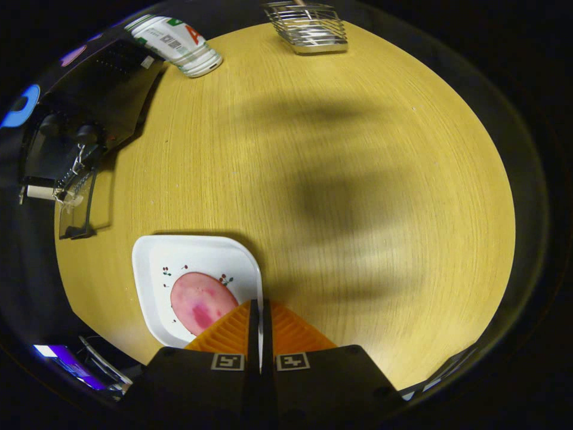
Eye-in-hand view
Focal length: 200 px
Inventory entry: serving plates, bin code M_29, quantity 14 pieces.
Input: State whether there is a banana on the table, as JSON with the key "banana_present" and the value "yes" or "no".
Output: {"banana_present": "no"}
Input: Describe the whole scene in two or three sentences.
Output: A wide-angle view looks down on a light wood-grain table, with a gripper with orange fingers at the bottom edge. A white plate with a pink oval item and small decorations is beside the gripper, and a mostly white container and a slotted metal utensil are near the far edge. Dark equipment with exposed electronics is on the left.
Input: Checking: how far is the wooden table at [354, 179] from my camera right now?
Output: 5.5 inches.
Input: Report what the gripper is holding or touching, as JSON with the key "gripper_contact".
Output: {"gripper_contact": "the edge of a white plate"}
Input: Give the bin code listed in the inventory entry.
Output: The bin code is M_29.
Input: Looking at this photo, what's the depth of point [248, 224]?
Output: 6.2 inches.
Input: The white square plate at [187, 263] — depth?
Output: 6.5 inches.
